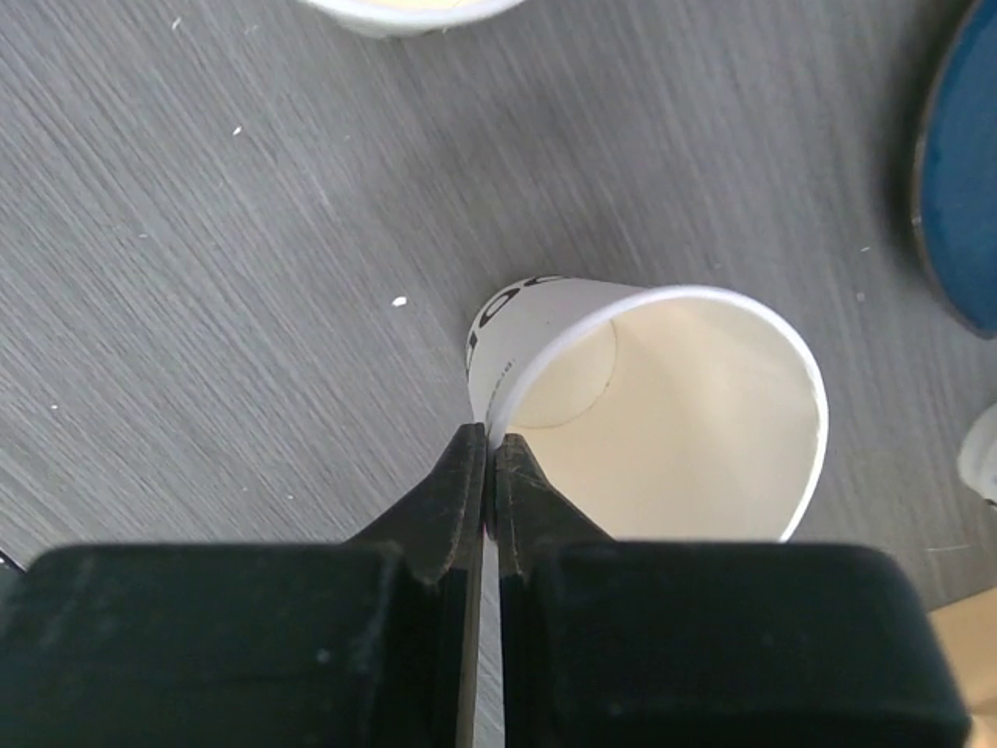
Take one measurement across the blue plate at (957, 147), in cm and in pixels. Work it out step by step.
Actual size ≈ 10.1 cm
Edges: (954, 41), (954, 310)
Apparent size = 310 - 41 = 269 px
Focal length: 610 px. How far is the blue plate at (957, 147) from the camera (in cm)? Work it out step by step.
Distance from the camera = focal length · actual size / apparent size = 610 · 10.1 / 269 = 22.9 cm
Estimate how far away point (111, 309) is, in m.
0.220
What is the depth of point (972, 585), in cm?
36.2
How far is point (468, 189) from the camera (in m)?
0.227
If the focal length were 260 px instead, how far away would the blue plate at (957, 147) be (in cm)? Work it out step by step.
Distance from the camera = focal length · actual size / apparent size = 260 · 10.1 / 269 = 9.8 cm
